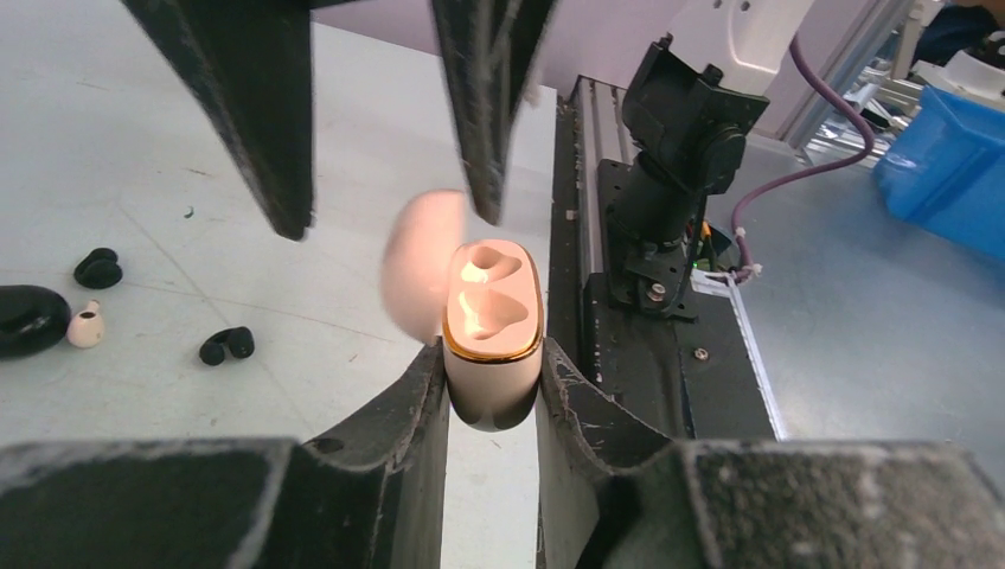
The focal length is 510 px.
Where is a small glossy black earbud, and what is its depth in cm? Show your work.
Location: (98, 272)
Endpoints: (86, 257), (113, 284)
Span in pixels = √((113 − 86)² + (284 − 257)²) = 38 px
Real span ≈ 2.2 cm
Depth = focal length × real span ÷ span in pixels = 510 × 2.2 ÷ 38 = 29.5 cm
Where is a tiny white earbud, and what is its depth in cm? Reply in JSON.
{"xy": [85, 332], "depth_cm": 25.2}
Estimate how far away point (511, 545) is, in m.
0.243
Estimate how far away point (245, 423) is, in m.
0.252
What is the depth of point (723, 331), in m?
0.378
